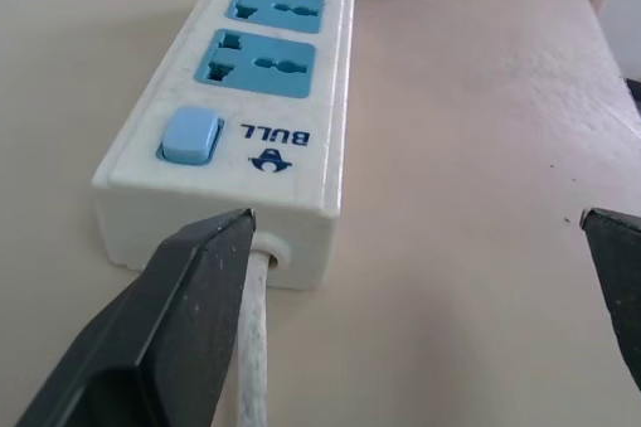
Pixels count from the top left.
Would a 1.2 inches slot accommodate the switch located at (194, 126) widthwise? Yes or no? -> yes
